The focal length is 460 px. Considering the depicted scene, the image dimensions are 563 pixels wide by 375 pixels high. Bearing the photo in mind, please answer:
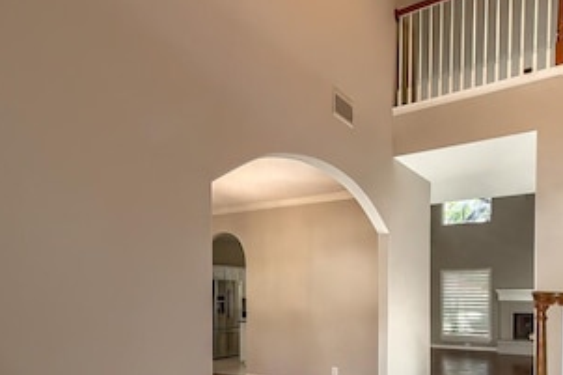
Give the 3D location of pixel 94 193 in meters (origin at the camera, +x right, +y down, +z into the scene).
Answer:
(-0.75, 0.04, 1.94)

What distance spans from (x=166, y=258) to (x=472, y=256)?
9.24 meters

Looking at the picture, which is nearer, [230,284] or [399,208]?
[399,208]

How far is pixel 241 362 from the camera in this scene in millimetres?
7676

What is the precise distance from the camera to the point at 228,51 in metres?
2.72

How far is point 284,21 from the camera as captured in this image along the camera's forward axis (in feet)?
10.6

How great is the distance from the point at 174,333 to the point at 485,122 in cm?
330

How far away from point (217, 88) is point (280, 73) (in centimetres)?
66

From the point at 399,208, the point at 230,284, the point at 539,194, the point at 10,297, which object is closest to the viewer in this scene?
the point at 10,297

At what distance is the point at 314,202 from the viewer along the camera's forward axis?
6.02 metres

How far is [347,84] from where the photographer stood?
3.92 m

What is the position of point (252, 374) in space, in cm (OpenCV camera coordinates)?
(-40, 269, 622)

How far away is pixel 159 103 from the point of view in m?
2.29

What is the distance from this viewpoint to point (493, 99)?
4.10m

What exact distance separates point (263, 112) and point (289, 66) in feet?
1.61

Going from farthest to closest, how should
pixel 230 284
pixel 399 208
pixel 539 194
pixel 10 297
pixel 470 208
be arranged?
1. pixel 470 208
2. pixel 230 284
3. pixel 399 208
4. pixel 539 194
5. pixel 10 297

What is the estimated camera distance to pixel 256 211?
6.56 m

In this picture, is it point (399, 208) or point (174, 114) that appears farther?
point (399, 208)

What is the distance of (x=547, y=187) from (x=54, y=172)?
3.61m

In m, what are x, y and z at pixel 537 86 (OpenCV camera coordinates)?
(2.18, -0.82, 3.90)

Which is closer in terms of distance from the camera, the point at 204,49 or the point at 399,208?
the point at 204,49

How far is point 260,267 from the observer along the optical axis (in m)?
6.42

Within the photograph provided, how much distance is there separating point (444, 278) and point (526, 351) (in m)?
2.39
